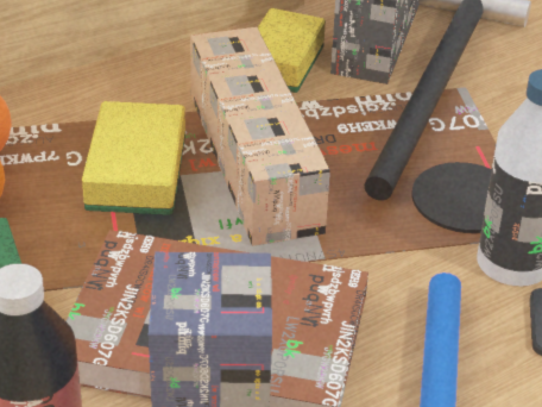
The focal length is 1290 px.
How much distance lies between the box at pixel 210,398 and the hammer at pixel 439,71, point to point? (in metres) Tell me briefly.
~0.560 metres
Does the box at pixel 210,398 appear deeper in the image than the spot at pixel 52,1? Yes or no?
No.
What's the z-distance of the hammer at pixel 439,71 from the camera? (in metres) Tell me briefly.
Roughly 1.200 metres from the viewpoint.
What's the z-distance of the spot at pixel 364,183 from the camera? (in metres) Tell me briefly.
1.108 metres, roughly.
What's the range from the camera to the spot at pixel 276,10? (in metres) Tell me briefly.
Close to 1.265 metres.
